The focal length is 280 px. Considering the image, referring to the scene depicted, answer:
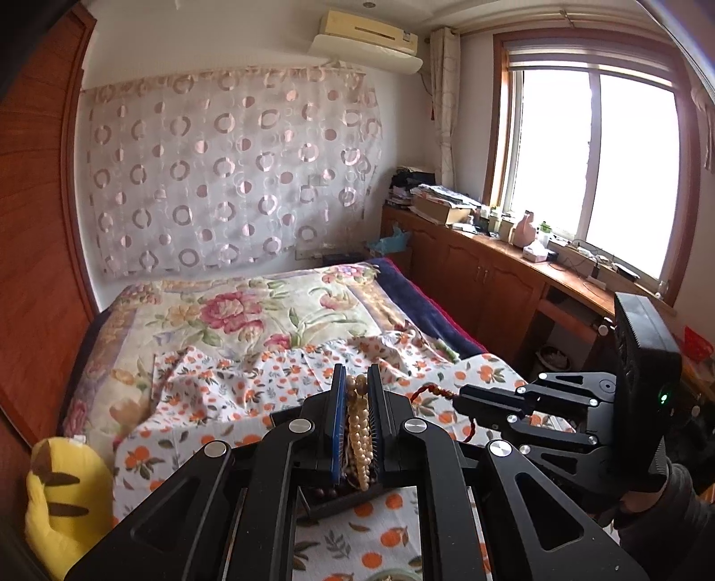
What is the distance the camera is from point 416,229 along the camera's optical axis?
1.94 metres

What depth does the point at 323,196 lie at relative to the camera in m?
1.99

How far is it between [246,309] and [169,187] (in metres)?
1.23

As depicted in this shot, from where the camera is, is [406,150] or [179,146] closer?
[179,146]

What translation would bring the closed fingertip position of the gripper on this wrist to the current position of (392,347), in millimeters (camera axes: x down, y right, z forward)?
(109, 115, 759)

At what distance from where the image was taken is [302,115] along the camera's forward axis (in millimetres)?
1606

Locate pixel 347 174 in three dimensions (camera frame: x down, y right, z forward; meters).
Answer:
(-1.004, -0.075, 1.965)

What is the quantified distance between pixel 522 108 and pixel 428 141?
2.956 feet

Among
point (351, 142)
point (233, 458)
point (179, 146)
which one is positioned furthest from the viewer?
point (351, 142)

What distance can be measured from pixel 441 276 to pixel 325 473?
1.84m

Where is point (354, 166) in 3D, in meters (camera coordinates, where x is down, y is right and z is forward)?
(-1.075, -0.023, 1.952)

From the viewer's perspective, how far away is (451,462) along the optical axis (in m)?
0.06

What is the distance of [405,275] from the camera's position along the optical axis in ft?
6.69

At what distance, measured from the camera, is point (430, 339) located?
1013 millimetres

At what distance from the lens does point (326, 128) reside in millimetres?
1727

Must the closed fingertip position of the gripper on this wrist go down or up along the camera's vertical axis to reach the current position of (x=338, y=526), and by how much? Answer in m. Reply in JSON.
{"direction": "down", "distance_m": 0.207}

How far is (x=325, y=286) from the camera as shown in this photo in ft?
4.23

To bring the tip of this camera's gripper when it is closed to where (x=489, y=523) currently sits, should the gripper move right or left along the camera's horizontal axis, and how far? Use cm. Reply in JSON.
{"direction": "right", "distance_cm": 3.5}

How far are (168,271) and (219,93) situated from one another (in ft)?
4.43

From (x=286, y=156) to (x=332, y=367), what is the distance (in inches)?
62.98

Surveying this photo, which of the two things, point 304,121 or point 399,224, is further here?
point 399,224

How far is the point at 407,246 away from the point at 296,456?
2.02 m

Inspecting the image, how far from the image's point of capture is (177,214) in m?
1.56

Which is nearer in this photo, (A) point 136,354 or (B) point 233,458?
(B) point 233,458

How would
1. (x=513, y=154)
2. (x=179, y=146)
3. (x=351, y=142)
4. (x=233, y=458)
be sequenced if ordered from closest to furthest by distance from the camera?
(x=233, y=458)
(x=179, y=146)
(x=513, y=154)
(x=351, y=142)

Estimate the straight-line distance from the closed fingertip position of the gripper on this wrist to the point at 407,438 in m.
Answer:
0.06

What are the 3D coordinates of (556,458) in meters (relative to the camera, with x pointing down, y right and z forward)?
(0.091, 0.117, 0.111)
